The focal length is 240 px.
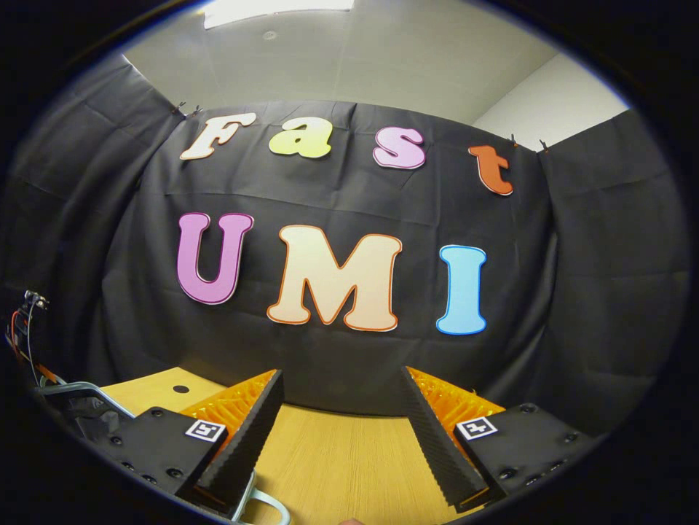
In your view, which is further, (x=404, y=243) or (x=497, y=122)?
(x=497, y=122)

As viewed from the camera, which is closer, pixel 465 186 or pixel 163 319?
pixel 163 319

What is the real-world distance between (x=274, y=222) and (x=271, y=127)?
0.500m

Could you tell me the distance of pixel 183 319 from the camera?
1.942 feet

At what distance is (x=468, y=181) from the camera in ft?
2.454

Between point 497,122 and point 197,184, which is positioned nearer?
point 197,184

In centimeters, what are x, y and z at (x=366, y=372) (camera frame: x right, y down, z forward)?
(5.2, 36.3, 60.9)

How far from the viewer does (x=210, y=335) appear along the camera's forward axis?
0.588 m

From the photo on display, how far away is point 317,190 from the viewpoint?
2.317 ft

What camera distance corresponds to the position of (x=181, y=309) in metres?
0.594

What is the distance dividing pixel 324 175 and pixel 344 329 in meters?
0.551

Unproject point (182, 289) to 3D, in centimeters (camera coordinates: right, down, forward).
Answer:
(-52.9, 9.2, 60.0)

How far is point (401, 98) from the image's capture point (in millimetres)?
1745

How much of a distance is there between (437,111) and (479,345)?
2461mm

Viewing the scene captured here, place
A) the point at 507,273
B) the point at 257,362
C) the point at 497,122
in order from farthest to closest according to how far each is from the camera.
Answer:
the point at 497,122 → the point at 507,273 → the point at 257,362

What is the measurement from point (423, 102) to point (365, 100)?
58.4 cm

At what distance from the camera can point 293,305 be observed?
61.1 cm

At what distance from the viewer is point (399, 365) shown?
0.614 meters

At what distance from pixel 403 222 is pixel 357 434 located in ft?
2.423

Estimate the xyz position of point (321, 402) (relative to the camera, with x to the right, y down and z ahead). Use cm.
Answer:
(-8.3, 48.9, 59.6)

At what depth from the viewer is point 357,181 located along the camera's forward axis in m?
0.732

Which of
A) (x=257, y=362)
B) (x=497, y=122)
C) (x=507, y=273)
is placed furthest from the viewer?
(x=497, y=122)

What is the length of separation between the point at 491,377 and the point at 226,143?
1.431 m
